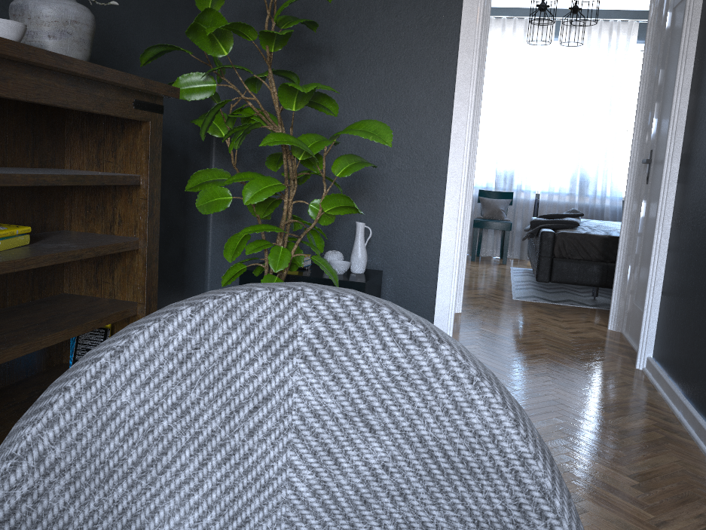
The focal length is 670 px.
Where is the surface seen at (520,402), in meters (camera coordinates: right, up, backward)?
(0.71, -0.58, -2.82)

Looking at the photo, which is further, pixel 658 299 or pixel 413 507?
pixel 658 299

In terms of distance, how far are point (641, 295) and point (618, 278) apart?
380mm

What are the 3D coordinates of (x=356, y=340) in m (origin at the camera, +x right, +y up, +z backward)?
(0.00, -0.07, -0.60)

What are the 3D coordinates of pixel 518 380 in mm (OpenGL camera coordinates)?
(780, -542, -3134)

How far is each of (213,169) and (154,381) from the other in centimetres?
245

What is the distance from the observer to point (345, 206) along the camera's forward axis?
255cm

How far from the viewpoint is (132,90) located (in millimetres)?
2232

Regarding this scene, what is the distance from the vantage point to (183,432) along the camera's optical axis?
1.87ft

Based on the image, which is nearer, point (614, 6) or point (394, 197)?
point (394, 197)

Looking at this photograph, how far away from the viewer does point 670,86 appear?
12.5 feet

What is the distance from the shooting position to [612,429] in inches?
102

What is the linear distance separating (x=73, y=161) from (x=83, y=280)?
0.45 metres

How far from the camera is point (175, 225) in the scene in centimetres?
353

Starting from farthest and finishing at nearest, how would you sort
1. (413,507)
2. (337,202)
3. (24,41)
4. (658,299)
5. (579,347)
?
1. (579,347)
2. (658,299)
3. (337,202)
4. (24,41)
5. (413,507)

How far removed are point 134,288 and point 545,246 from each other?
355 cm

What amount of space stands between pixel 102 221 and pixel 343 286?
46.6 inches

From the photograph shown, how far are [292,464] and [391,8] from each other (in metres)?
3.34

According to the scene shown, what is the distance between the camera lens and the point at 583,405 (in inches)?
112

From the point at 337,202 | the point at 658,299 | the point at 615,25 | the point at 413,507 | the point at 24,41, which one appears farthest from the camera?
the point at 615,25

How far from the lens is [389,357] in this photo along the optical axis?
0.59 m

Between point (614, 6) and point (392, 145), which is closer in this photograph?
point (392, 145)

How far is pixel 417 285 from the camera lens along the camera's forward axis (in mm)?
3700
